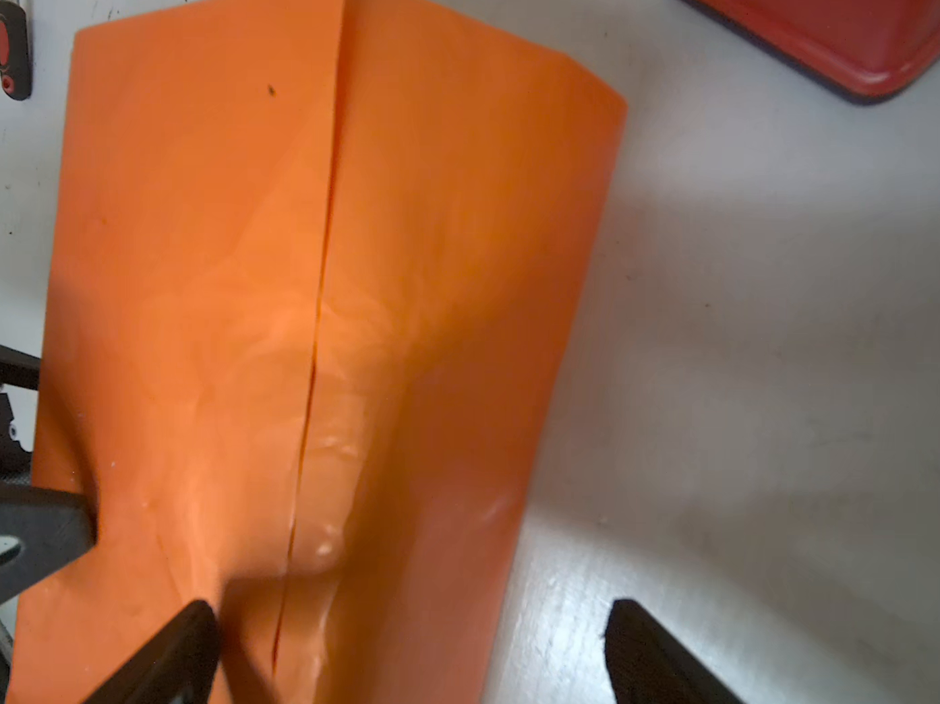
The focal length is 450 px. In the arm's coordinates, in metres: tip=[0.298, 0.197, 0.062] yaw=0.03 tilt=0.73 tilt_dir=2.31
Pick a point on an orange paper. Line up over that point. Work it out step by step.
Orange paper: at (338, 164)
Where the gripper would land: (408, 625)
Offset right in the picture ≈ 0.002 m
Offset up in the picture ≈ 0.081 m
Picture right, in the arm's axes = (cos(yaw), sin(yaw)) = (cos(0.03), sin(0.03)) = (1.000, 0.030)
Picture up, in the arm's axes = (-sin(yaw), cos(yaw)) = (-0.030, 1.000)
Move = offset right · picture right + offset up · picture up = 0.002 · (1.000, 0.030) + 0.081 · (-0.030, 1.000) = (0.000, 0.081) m
Goal = tip + move = (0.298, 0.197) + (0.000, 0.081) = (0.298, 0.278) m
Distance to move = √(0.000² + 0.081²) = 0.081 m
Lined up to begin with (within 0.02 m)? 0.081 ≥ 0.02, so no
